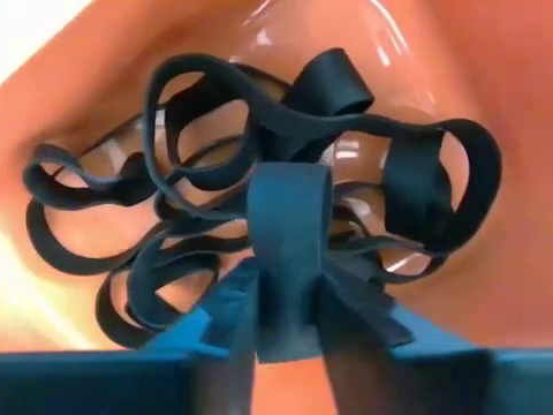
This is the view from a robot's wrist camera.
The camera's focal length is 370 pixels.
[INFO] the spot at pixel <220, 178> depth: 15 centimeters
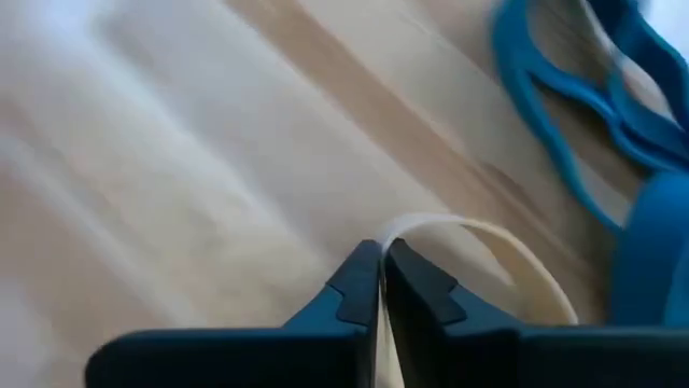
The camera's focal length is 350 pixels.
[INFO] the spot at pixel <269, 301> depth: 13 centimeters
